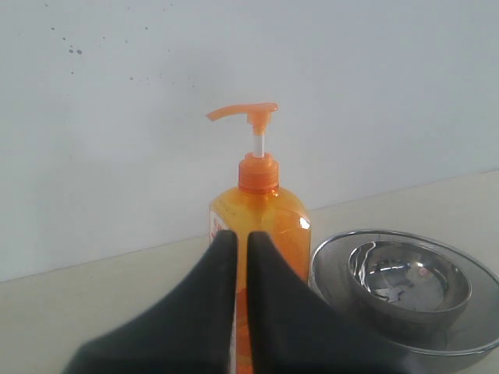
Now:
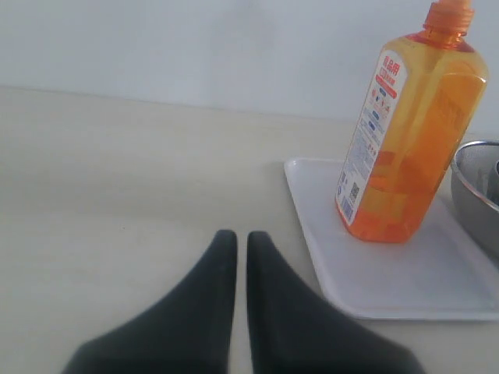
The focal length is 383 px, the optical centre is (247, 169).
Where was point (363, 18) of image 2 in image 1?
[193, 141]
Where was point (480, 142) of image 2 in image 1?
[328, 241]
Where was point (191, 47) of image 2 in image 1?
[10, 216]
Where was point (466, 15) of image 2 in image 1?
[272, 172]
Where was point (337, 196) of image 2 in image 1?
hidden
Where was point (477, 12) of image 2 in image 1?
[291, 113]
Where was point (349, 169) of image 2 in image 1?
hidden
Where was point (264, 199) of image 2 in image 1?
out of view
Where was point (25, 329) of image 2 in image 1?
out of view
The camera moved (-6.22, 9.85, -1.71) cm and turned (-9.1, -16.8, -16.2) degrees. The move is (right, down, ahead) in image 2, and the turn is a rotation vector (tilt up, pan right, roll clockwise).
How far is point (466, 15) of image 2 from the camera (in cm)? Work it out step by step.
In image 1: (272, 172)
Lens distortion: small
Corrected for the turn = (272, 172) rotated by (9.1, 16.8, 16.2) degrees = (397, 133)
Shift in y = 133 - 15 = 118 px
Pixels from centre = 133 - 169 = -36 px
Depth = (focal length * move down - pixels from centre * move ahead) / shift = (383 * 9.85 - (-36) * (-1.71)) / 118 = (3772.55 - 61.56) / 118 = 3710.99 / 118 = 31.4 cm
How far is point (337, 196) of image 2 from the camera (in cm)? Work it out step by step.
In image 1: hidden, so can't triangulate
Estimated depth: about 44.7 cm
